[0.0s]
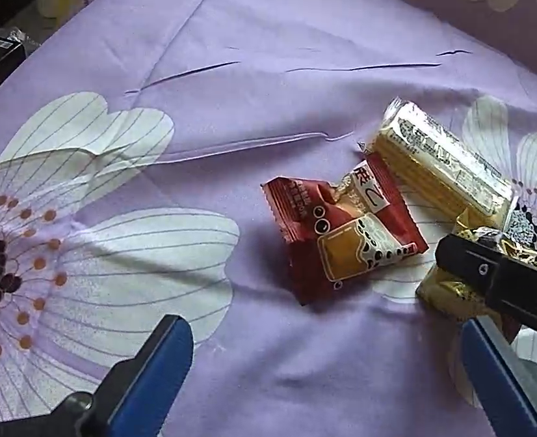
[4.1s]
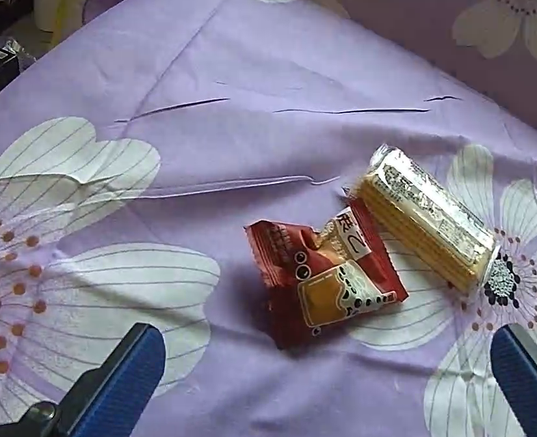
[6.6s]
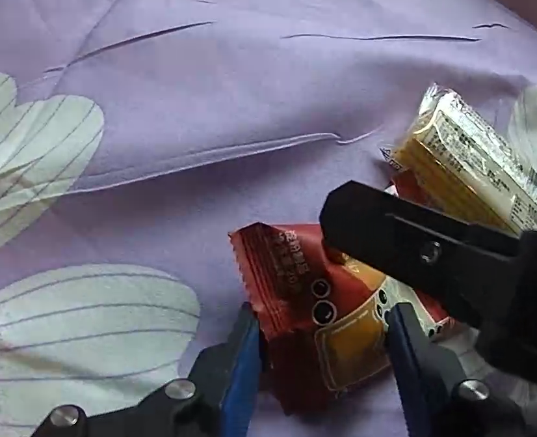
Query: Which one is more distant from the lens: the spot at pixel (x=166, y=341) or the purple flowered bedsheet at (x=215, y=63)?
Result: The purple flowered bedsheet at (x=215, y=63)
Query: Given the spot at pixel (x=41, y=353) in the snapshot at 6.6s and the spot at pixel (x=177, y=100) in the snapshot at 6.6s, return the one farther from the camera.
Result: The spot at pixel (x=177, y=100) in the snapshot at 6.6s
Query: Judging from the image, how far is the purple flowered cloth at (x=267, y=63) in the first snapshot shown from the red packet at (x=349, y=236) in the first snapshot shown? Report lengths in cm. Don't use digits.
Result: Fourteen centimetres
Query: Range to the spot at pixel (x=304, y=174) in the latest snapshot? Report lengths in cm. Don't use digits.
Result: Fifteen centimetres
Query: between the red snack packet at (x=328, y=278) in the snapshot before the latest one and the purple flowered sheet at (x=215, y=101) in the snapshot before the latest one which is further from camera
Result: The purple flowered sheet
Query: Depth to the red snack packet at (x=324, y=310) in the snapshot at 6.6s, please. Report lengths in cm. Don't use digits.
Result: Eleven centimetres
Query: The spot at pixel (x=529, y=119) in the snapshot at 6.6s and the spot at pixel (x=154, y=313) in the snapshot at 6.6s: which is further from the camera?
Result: The spot at pixel (x=529, y=119) in the snapshot at 6.6s
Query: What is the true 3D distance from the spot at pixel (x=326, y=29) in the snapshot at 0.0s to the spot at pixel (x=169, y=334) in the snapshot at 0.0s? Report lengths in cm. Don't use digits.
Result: Twenty-nine centimetres
